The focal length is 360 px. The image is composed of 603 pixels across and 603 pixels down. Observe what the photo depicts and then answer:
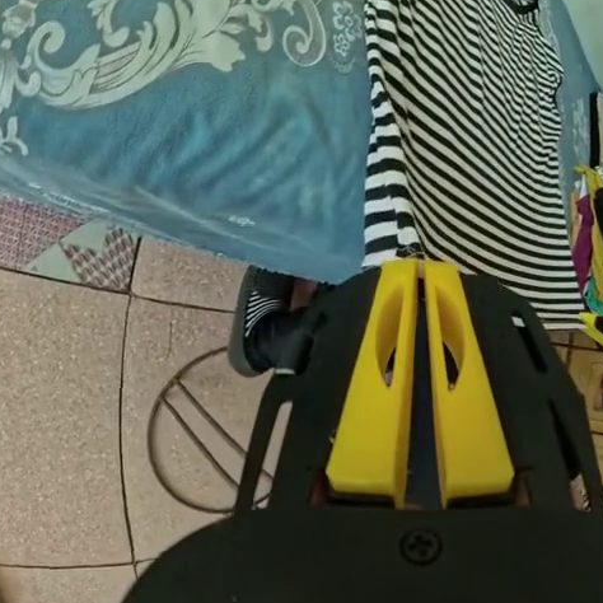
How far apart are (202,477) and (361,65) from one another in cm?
82.4

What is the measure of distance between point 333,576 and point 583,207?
2.982 ft

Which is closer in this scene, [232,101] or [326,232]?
[232,101]

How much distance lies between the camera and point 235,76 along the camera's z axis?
0.189m

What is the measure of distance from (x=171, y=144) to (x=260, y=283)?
0.519 metres

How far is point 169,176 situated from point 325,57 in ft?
0.454

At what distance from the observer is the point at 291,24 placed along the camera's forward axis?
0.206 meters

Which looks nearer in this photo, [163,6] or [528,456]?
[528,456]

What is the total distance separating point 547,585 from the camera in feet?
0.114

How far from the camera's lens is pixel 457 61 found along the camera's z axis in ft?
1.015

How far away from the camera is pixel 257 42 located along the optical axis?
7.66 inches

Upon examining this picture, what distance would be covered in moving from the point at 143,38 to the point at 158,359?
0.640 m

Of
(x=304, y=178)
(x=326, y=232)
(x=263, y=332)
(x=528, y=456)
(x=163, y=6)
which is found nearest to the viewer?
(x=528, y=456)

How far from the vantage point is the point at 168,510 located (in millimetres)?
724

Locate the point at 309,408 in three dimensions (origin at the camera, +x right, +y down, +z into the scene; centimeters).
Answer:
(0.1, 2.4, 7.9)

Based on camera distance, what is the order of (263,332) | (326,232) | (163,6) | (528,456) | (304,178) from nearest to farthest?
1. (528,456)
2. (163,6)
3. (304,178)
4. (326,232)
5. (263,332)

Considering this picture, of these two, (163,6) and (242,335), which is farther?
(242,335)

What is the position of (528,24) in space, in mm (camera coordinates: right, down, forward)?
(368, -510, 427)

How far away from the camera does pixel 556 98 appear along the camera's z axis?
1.699 ft

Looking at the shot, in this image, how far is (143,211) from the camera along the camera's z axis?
0.926ft

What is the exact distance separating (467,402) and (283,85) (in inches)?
8.52

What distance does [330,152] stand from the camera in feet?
0.770

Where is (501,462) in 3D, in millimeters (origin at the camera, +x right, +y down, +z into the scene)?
(37, 33, 58)
